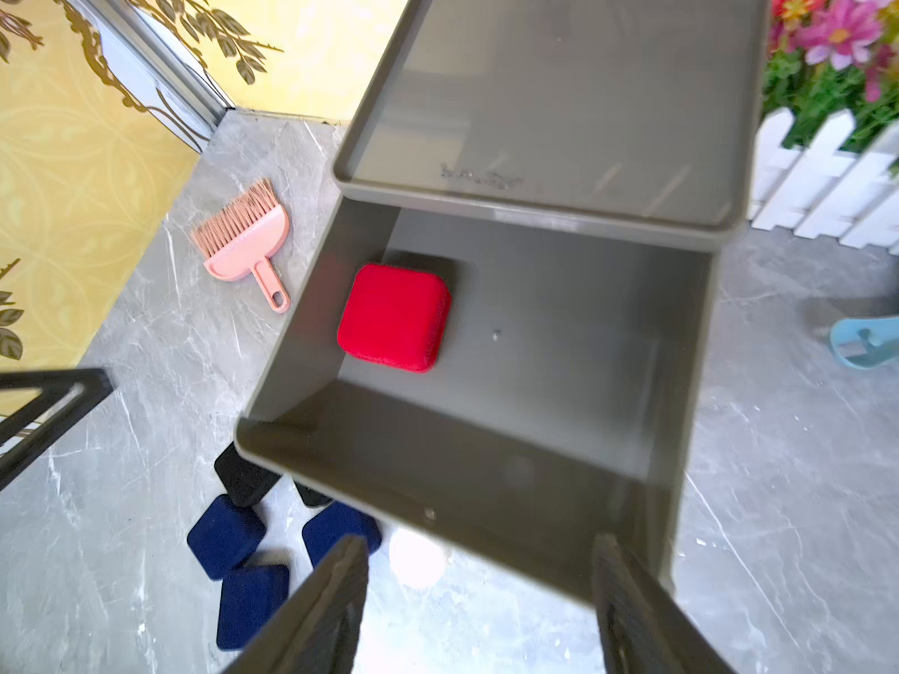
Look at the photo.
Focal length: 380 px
Operator: Measure how far the pulled-out dark grey plastic drawer at column 523, row 450 is from the gripper's fingertips.
A. 4.5 inches
B. 2.7 inches
C. 12.2 inches
D. 7.4 inches
Robot: A. 4.5 inches
Operator: left or right for the red box at column 392, row 326
A. right
B. left
Robot: B. left
Operator: Along the tool's pointing axis, how far past the tip is the red box at column 392, row 326?
A. 9.4 inches
B. 16.8 inches
C. 5.3 inches
D. 3.0 inches
Robot: C. 5.3 inches
